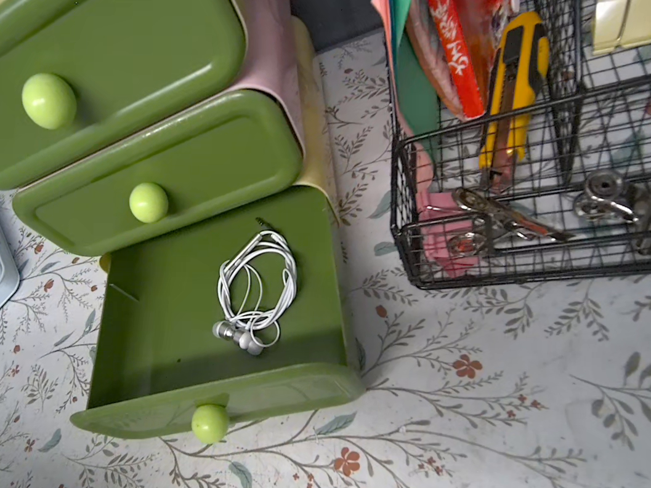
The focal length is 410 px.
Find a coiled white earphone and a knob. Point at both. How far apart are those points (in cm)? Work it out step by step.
Coiled white earphone: at (243, 323), depth ≈ 32.0 cm
Knob: at (50, 102), depth ≈ 19.7 cm
Offset in the image plane ≈ 13.3 cm
Depth offset = 32.0 − 19.7 = 12.3 cm
Total distance = √(offset in the image plane² + depth offset²) = √(13.3² + 12.3²) = 18.1 cm
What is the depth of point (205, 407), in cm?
26.1
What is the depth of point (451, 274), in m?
0.274
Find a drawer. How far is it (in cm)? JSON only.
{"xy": [124, 18], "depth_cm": 17.7}
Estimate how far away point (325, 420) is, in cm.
27.6
